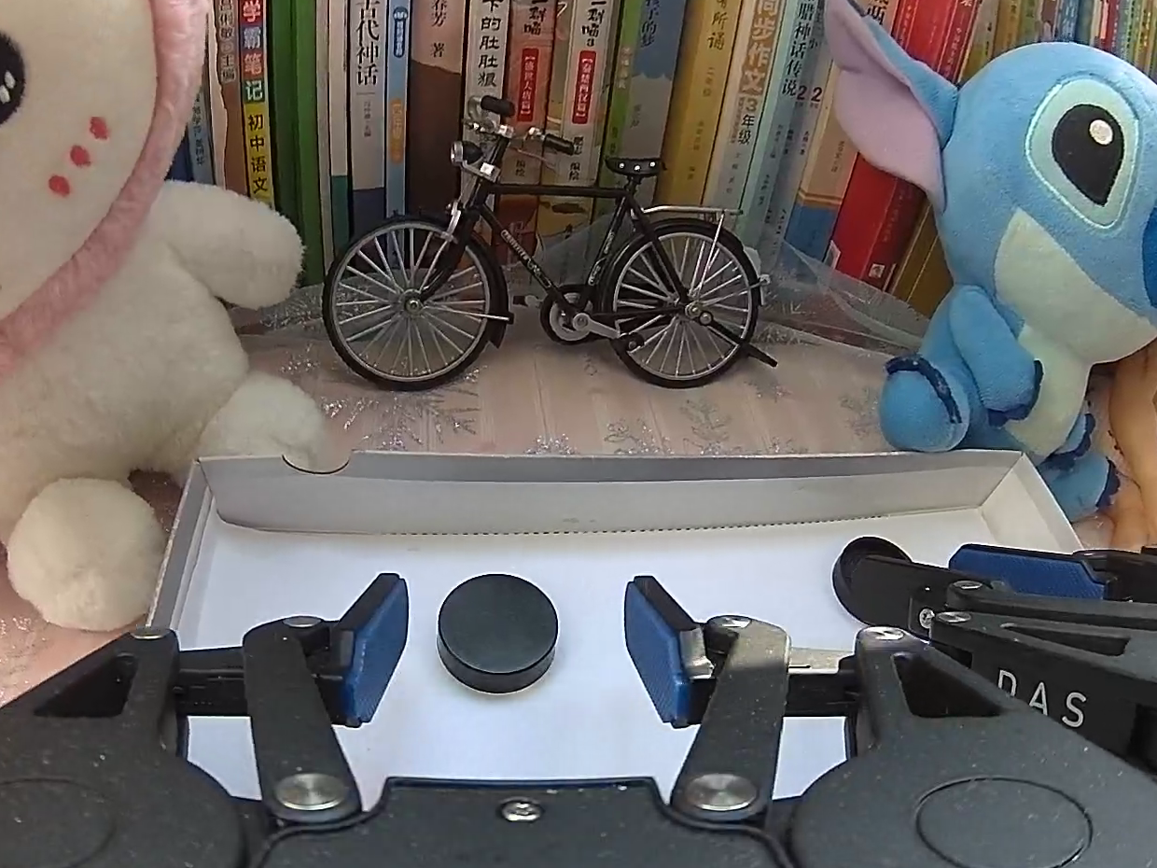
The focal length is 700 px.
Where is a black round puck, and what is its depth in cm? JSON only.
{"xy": [497, 632], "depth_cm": 18.4}
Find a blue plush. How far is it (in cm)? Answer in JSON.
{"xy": [1057, 235], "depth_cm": 17.6}
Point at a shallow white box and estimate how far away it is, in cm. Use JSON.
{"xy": [600, 497], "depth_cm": 21.2}
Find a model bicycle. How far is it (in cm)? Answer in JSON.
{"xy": [553, 287], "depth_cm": 27.2}
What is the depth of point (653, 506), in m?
0.216
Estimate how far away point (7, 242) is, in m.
0.107
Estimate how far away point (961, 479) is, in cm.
22.9
